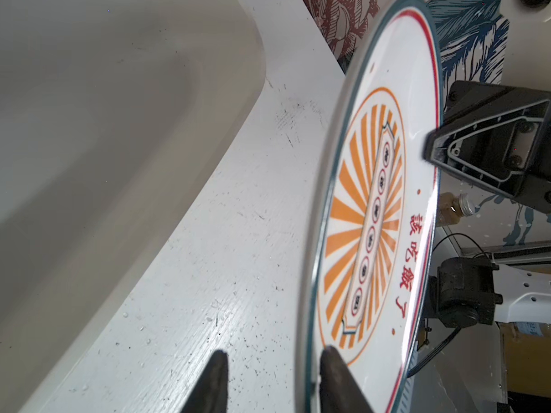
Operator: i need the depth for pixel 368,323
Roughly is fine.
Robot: 15 cm
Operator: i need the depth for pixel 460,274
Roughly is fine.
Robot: 47 cm
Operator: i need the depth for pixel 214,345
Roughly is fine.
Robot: 30 cm
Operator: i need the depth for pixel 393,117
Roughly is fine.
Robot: 14 cm
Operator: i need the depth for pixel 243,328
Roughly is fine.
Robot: 33 cm
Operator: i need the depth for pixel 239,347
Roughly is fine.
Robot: 32 cm
